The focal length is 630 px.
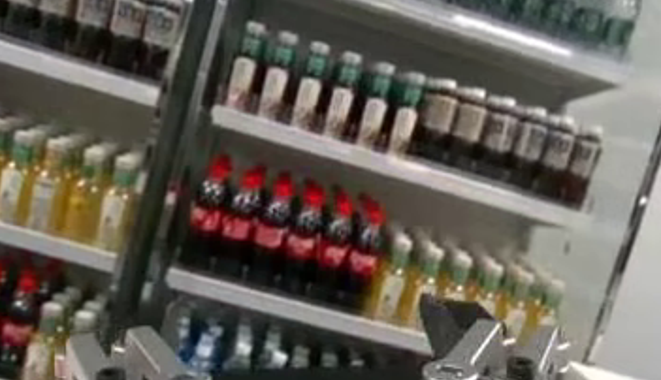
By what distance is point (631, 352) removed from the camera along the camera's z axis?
6.744ft

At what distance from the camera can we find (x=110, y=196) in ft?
4.265

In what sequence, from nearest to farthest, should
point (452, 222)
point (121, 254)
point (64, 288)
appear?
point (121, 254)
point (64, 288)
point (452, 222)

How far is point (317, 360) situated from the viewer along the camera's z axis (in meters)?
1.497

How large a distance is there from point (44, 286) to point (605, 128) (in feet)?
4.316

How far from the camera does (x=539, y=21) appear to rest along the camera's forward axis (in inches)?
55.84

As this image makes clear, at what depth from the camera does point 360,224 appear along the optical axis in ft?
4.530

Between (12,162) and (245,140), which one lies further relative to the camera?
(245,140)

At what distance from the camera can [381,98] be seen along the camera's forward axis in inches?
53.94

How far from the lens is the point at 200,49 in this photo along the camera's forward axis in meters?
1.197

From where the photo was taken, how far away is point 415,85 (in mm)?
1374

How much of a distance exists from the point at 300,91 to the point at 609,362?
56.83 inches

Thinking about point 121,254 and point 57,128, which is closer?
point 121,254

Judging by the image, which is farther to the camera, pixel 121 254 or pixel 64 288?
pixel 64 288

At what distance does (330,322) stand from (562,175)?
2.036 ft

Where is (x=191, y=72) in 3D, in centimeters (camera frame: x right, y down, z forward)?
(-26.8, -22.4, 120.1)

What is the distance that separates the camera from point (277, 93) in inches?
52.96

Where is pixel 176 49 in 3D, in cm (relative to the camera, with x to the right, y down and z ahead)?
(-29.2, -26.3, 118.1)

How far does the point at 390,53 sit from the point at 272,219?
0.550 m

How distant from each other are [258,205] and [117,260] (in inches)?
12.45

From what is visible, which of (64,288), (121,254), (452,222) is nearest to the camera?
(121,254)

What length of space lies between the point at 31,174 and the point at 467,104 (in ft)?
3.095

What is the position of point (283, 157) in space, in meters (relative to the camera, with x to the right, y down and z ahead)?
(-0.120, -0.081, 1.568)
